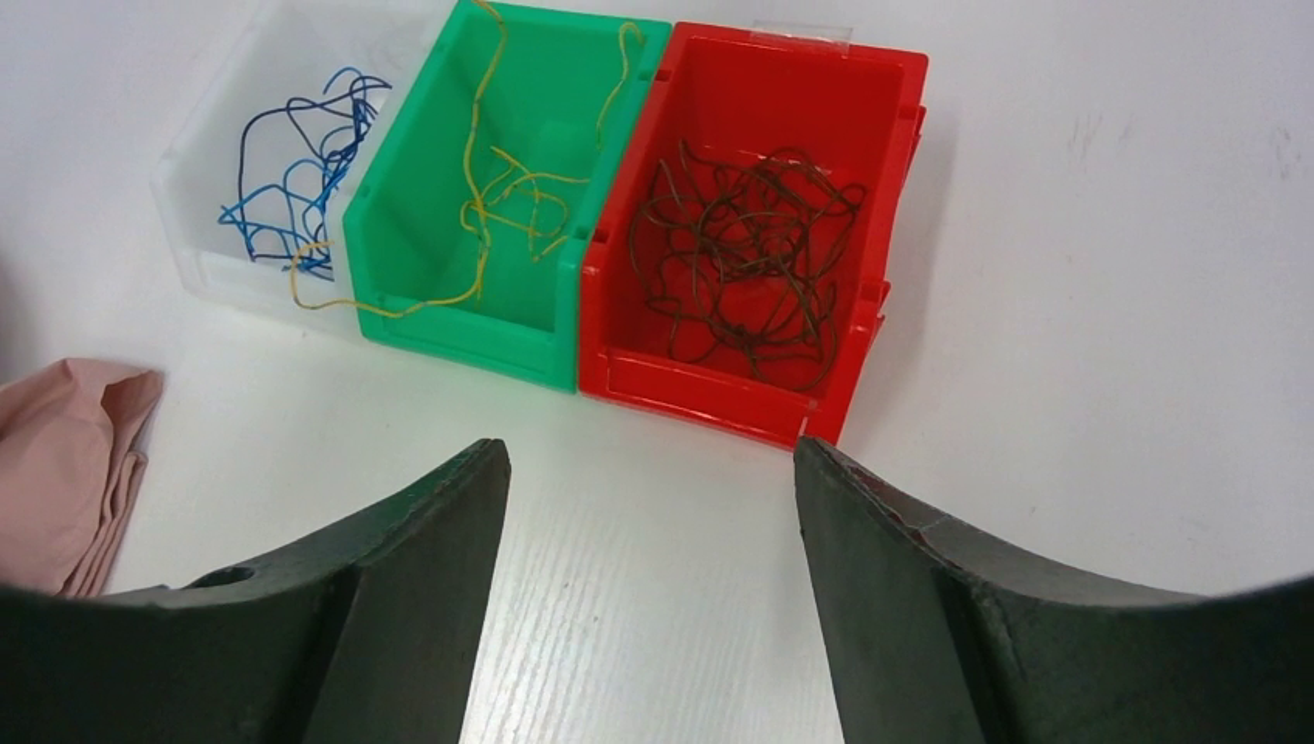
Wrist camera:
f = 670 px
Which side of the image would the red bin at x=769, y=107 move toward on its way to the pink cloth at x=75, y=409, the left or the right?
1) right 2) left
2)
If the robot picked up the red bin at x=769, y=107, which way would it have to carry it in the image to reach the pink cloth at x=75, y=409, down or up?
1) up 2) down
2)
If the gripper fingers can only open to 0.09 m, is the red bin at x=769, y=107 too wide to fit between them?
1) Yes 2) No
1)
